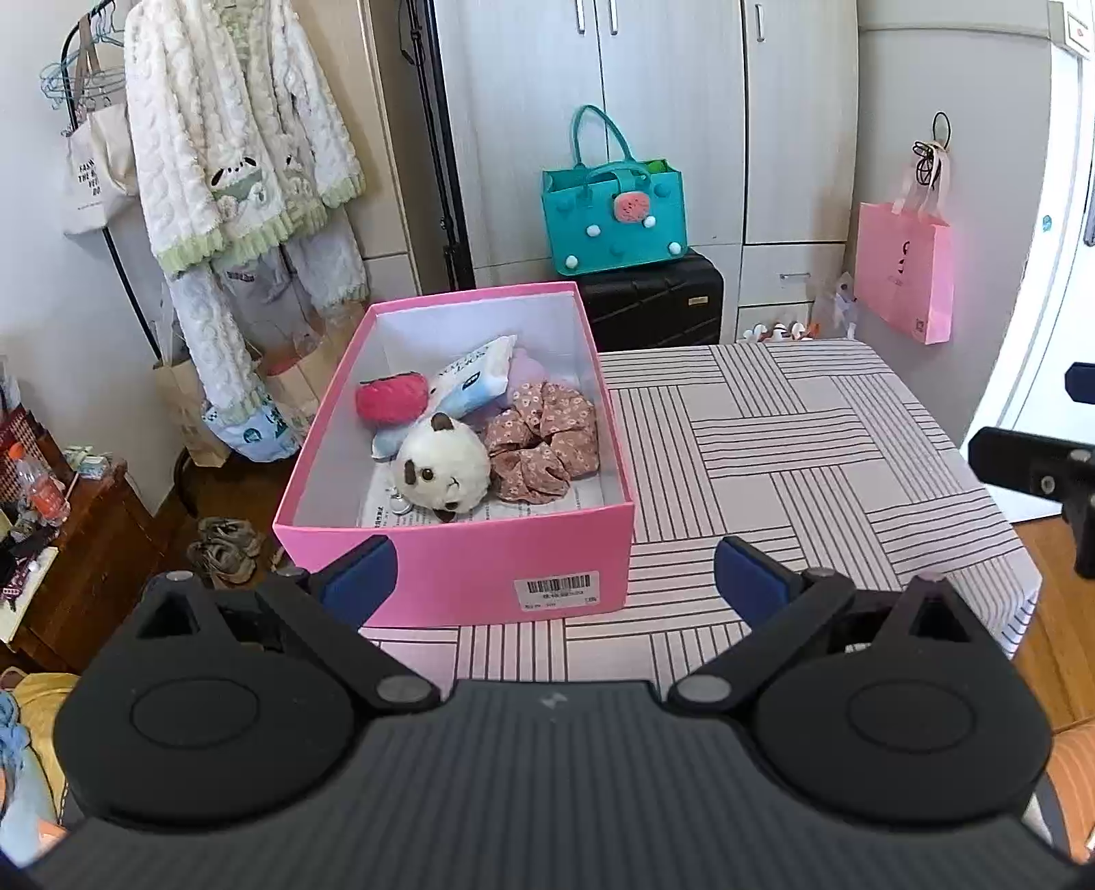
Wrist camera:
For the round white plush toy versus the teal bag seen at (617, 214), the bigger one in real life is the teal bag.
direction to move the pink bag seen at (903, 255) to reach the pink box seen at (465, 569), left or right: left
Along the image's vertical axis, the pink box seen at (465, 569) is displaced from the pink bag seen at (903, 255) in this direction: down.
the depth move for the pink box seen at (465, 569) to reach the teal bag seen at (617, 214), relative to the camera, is farther
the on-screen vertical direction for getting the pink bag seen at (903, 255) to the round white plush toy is down
